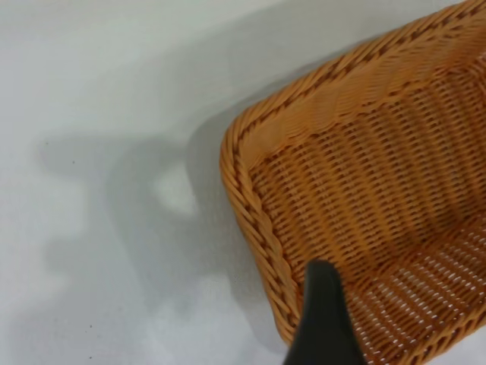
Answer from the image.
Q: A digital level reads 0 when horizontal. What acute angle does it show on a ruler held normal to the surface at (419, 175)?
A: 89°
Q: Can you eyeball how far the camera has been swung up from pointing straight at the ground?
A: 14°
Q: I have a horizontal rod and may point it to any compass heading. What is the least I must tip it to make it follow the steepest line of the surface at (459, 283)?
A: 70°
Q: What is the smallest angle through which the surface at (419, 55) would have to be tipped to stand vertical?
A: 21°
